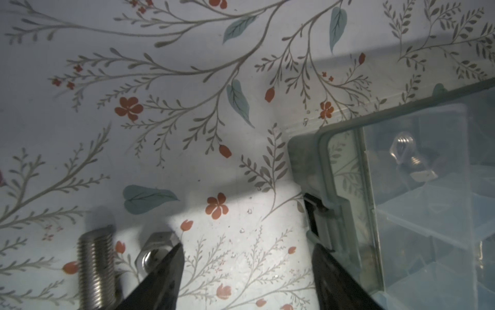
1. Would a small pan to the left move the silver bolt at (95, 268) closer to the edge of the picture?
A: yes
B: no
B
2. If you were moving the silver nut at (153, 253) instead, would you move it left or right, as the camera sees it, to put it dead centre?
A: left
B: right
B
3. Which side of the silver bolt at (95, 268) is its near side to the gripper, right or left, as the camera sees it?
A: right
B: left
A
